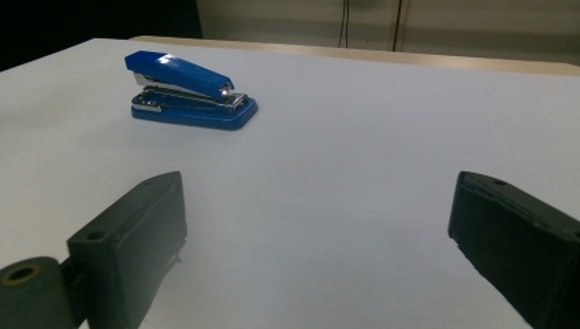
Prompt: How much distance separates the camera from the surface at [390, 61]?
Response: Approximately 439 mm.

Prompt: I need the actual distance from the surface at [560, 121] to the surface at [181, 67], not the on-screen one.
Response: Roughly 338 mm in a straight line.

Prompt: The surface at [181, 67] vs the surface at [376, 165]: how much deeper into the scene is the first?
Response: The surface at [181, 67] sits 57 mm further back.

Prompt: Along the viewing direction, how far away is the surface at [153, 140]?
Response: Maybe 278 mm.

